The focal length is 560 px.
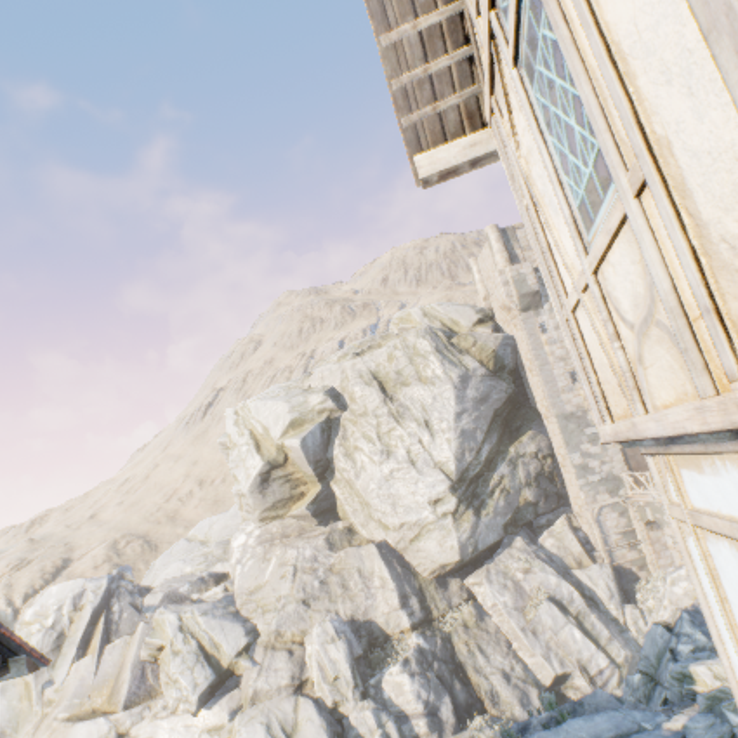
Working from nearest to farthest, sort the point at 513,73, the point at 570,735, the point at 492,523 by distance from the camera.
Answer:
the point at 513,73
the point at 570,735
the point at 492,523

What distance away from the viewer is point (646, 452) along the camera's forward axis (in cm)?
400

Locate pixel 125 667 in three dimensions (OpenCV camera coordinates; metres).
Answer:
(-12.62, 15.50, 27.91)

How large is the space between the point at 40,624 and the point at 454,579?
941 inches

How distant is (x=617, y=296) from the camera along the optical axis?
3050mm

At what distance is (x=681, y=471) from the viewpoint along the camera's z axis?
356 cm

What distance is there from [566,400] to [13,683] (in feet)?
114

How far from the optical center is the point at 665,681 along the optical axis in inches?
388

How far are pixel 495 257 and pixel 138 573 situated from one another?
38.1 metres

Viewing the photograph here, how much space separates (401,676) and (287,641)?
613cm

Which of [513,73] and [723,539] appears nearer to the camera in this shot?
[723,539]

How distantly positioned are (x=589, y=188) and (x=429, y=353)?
1252 inches

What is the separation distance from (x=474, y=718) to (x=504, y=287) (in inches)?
909

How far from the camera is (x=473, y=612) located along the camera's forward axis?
29.5 meters

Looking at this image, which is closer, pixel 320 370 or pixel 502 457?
pixel 502 457

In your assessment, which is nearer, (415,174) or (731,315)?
(731,315)

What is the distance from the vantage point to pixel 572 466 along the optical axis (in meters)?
32.5

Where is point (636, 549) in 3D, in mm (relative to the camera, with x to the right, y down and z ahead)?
(14805, 10094, 31606)

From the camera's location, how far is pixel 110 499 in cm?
6951

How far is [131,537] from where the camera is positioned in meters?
52.1

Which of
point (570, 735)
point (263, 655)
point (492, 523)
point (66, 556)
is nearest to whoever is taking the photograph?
point (570, 735)

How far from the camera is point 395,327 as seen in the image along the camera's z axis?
1630 inches

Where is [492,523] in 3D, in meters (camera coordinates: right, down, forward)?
(6.82, 8.68, 31.33)
